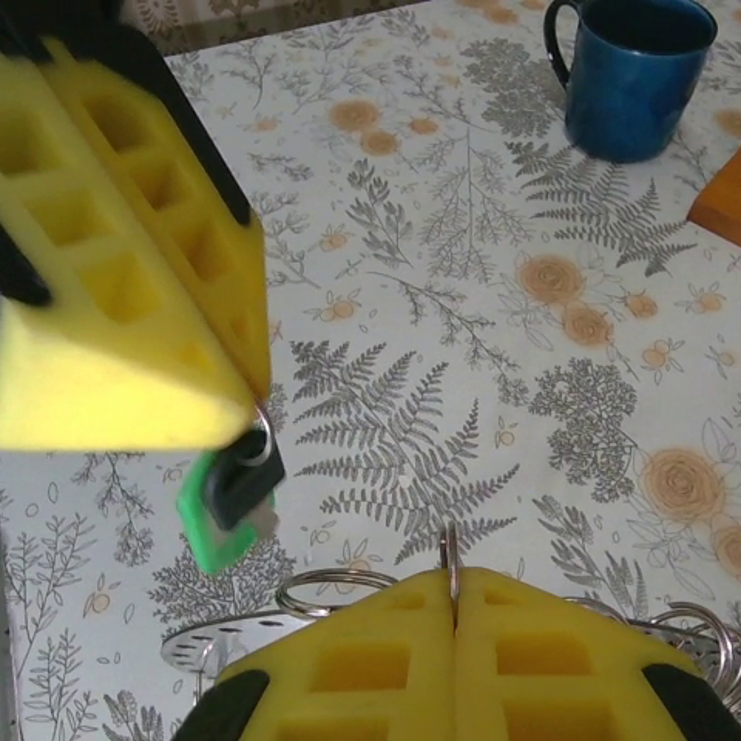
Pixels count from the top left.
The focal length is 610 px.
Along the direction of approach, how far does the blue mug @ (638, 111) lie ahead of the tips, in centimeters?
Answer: 36.8 centimeters.
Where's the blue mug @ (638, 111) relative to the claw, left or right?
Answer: Right.
